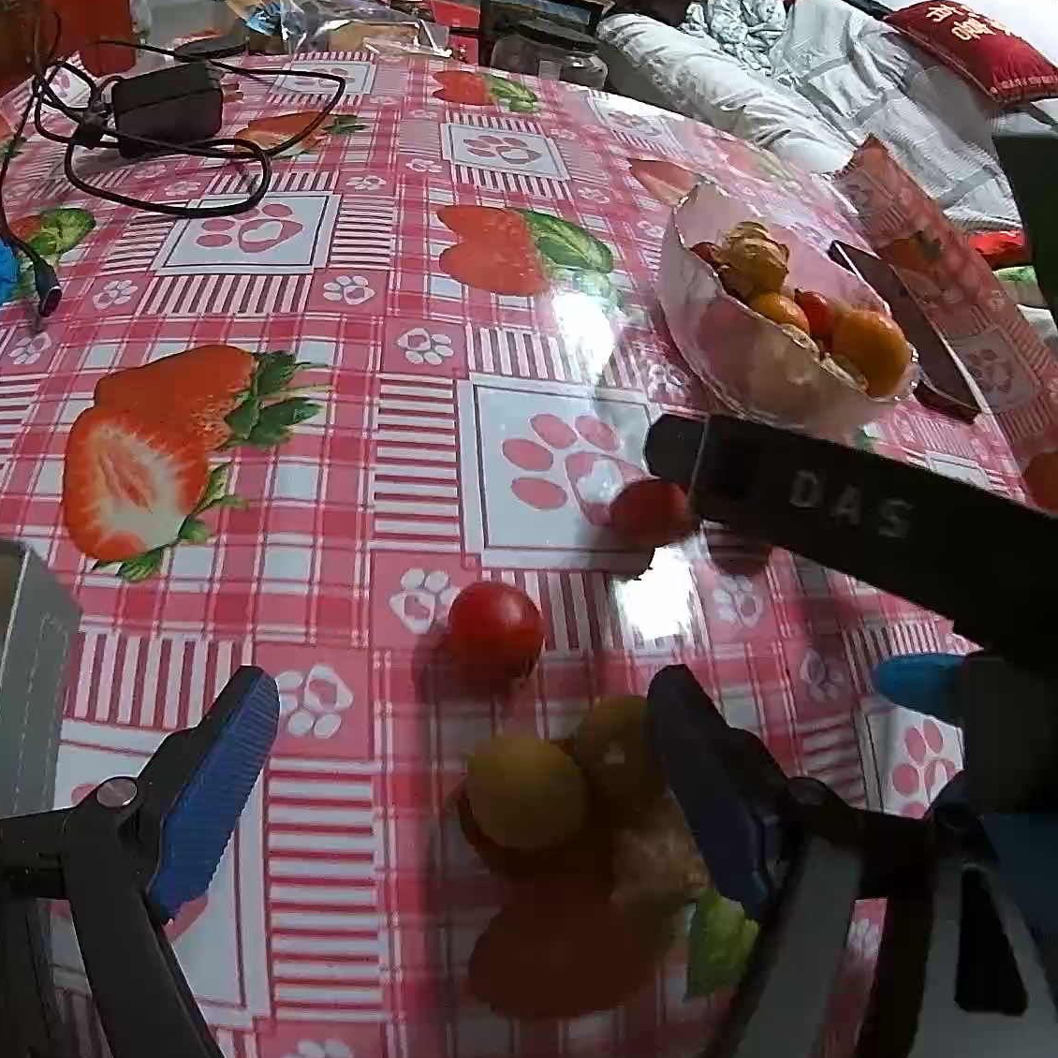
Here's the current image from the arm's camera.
which way would the white tray at (25, 634) have to go, left or right, to be in the middle of the frame horizontally?
Answer:
Right
When the red tomato at (494, 631) is moved to the white tray at (25, 634), does it go right or left in the photo?
Answer:
Left
Is the red tomato at (494, 631) narrow enough to be grasped by fingers that can open only to 0.4 inches? Answer yes or no.
Answer:
No
